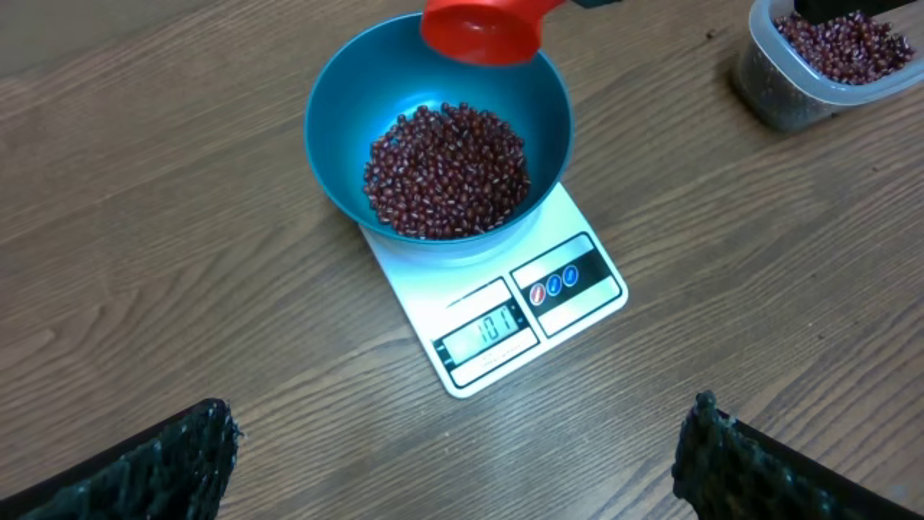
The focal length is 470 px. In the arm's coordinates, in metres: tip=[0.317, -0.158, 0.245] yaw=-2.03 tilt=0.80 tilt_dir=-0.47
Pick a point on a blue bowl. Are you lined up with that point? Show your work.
Blue bowl: at (386, 77)
Spot straight below the gripper: (459, 429)
Offset right in the picture ≈ -0.056 m
Offset up in the picture ≈ 0.241 m
Picture right, in the arm's axes = (cos(yaw), sin(yaw)) = (cos(-2.03), sin(-2.03)) = (-0.443, -0.896)
Picture up, in the arm's axes = (-sin(yaw), cos(yaw)) = (0.896, -0.443)
Move = offset right × picture right + offset up × picture up = -0.056 × (-0.443, -0.896) + 0.241 × (0.896, -0.443) = (0.241, -0.057) m
Target = tip + move = (0.317, -0.158) + (0.241, -0.057) = (0.558, -0.215) m
Length of the move = √(0.241² + (-0.057)²) = 0.248 m
Lined up (within 0.02 m)? 0.248 ≥ 0.02, so no
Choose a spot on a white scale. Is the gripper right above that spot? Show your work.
White scale: at (501, 293)
Spot straight below the gripper: (459, 429)
Offset right in the picture ≈ 0.030 m
Offset up in the picture ≈ 0.093 m
Picture right, in the arm's axes = (cos(yaw), sin(yaw)) = (cos(-2.03), sin(-2.03)) = (-0.443, -0.896)
Picture up, in the arm's axes = (-sin(yaw), cos(yaw)) = (0.896, -0.443)
Move = offset right × picture right + offset up × picture up = 0.030 × (-0.443, -0.896) + 0.093 × (0.896, -0.443) = (0.070, -0.068) m
Target = tip + move = (0.317, -0.158) + (0.070, -0.068) = (0.387, -0.226) m
Length of the move = √(0.070² + (-0.068)²) = 0.098 m
Lined up (within 0.02 m)? 0.098 ≥ 0.02, so no
